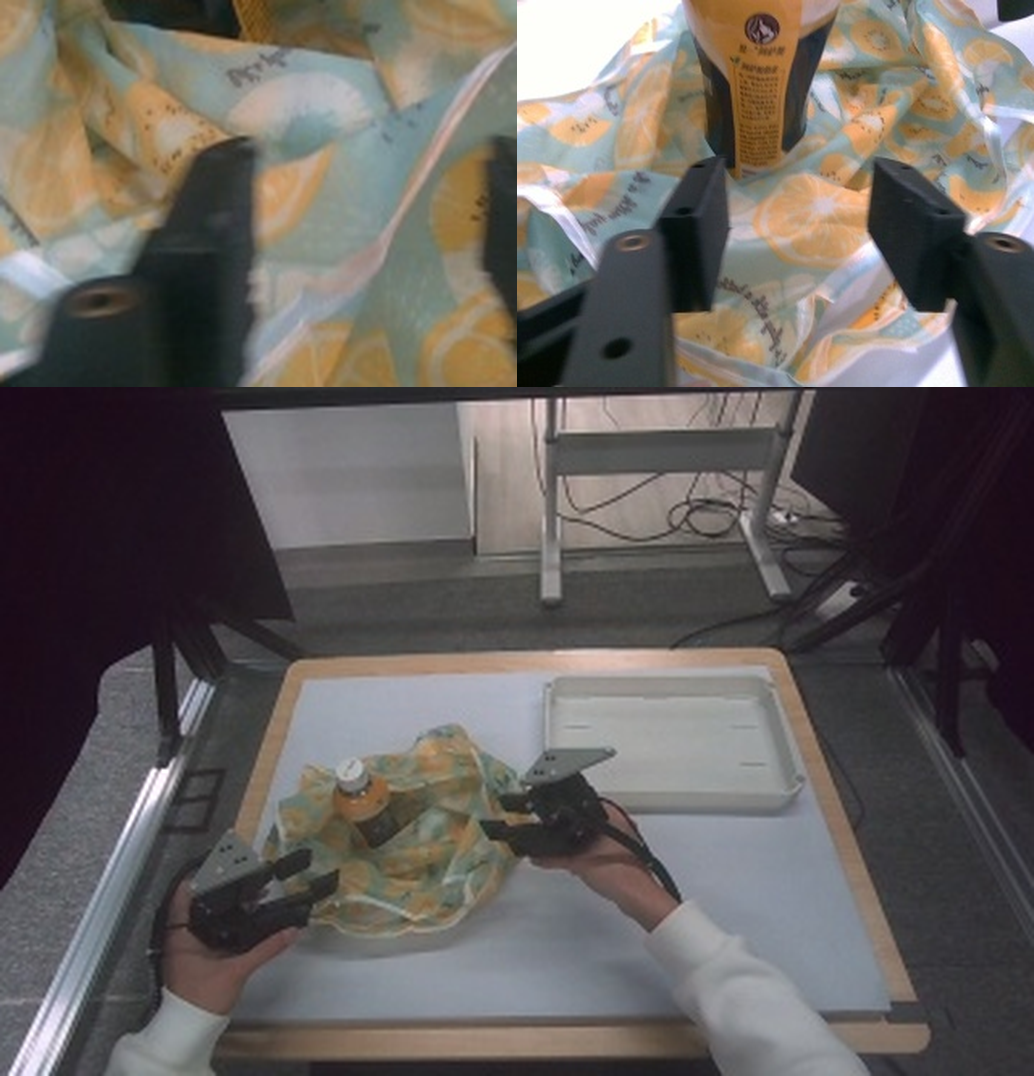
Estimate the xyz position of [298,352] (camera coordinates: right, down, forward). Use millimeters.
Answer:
(9, 33, 141)

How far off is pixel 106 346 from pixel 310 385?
0.285 feet

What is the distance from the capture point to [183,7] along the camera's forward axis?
20.8cm

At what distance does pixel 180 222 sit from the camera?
0.082 m

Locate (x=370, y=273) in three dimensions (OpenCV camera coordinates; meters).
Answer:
(0.022, 0.015, 0.127)

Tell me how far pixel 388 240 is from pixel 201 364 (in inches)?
2.14

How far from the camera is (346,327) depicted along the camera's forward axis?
141mm

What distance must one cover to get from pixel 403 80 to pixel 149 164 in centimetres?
8.3

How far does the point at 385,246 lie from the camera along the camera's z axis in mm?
122

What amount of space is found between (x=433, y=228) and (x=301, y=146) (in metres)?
0.083

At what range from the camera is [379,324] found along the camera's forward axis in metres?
0.139

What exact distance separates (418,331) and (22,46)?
0.159 meters

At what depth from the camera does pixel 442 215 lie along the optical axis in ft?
0.380

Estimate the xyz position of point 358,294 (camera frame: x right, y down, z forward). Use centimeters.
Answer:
(2.0, 2.0, 13.3)

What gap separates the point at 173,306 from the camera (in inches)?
2.95

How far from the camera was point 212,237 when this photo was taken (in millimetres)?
77

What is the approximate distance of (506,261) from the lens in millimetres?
87
